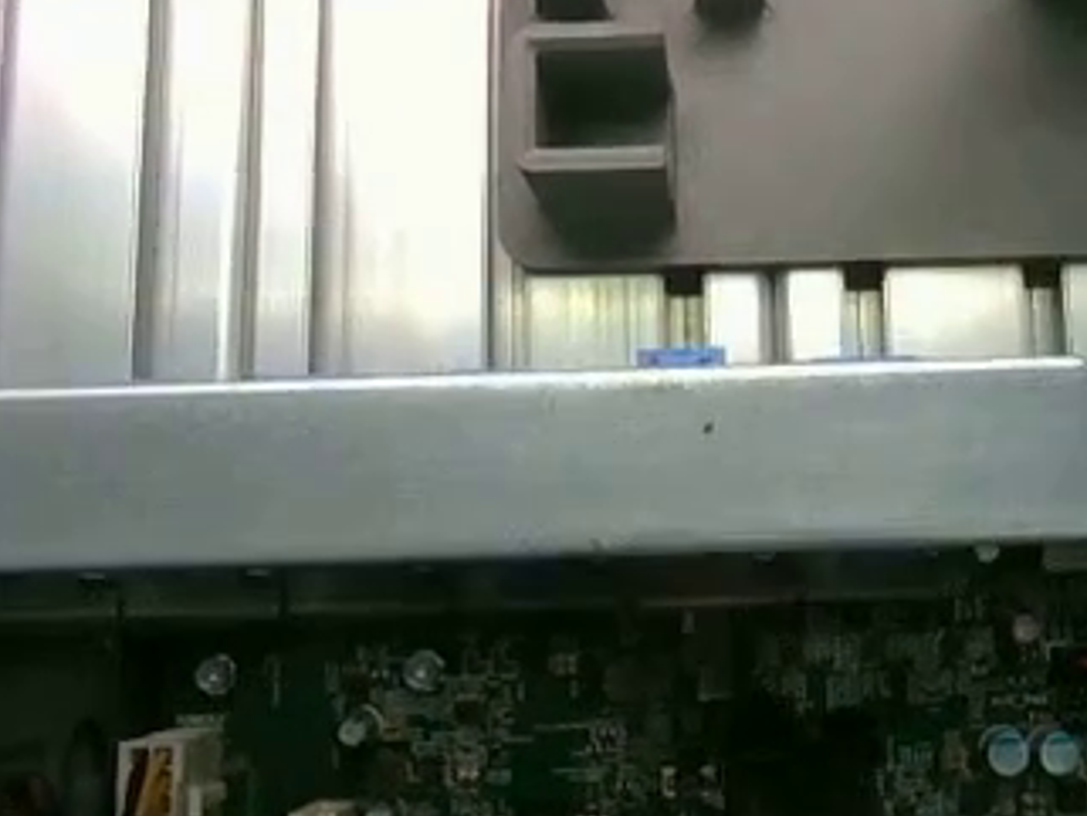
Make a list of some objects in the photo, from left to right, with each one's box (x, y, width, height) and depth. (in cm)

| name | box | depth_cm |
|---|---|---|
| silver metal bar | [515, 274, 155, 98] | 30.0 |
| silver metal bar | [704, 274, 68, 92] | 30.0 |
| silver metal bar | [779, 271, 78, 91] | 29.9 |
| silver metal bar | [884, 267, 145, 92] | 29.8 |

